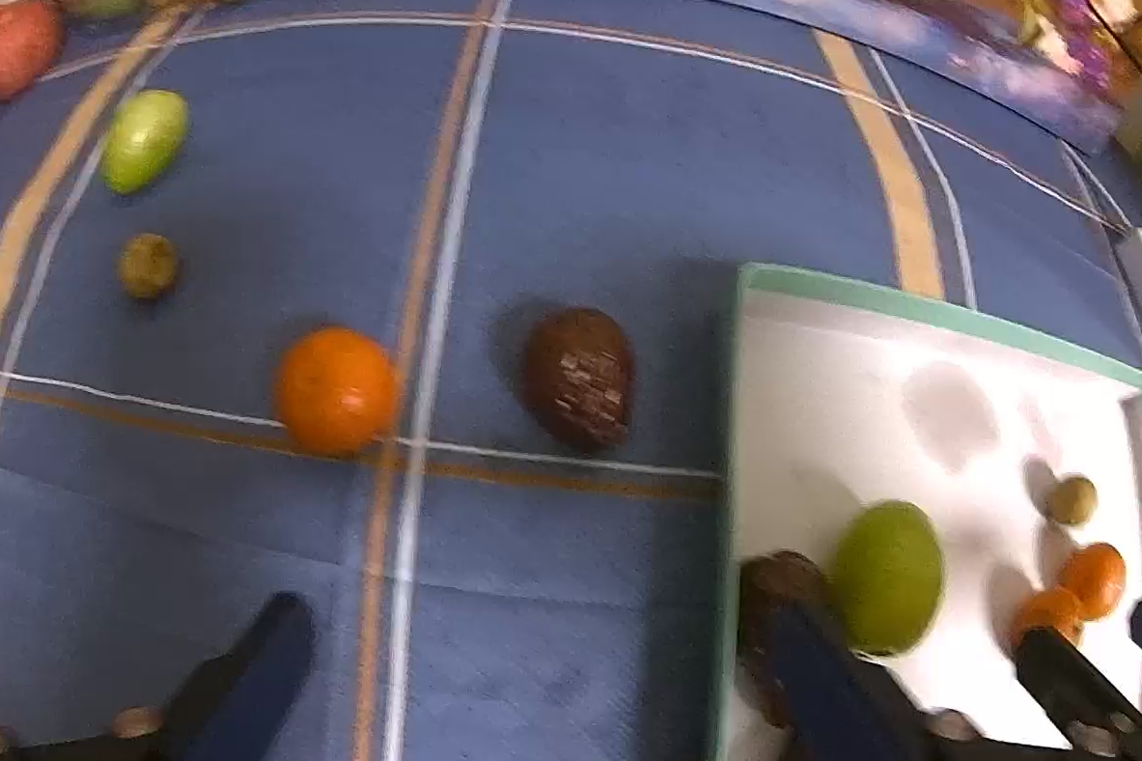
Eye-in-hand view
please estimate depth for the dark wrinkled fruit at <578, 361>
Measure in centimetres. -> Approximately 17.0 centimetres
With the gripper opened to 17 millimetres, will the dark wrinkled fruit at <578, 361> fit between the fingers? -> Nope
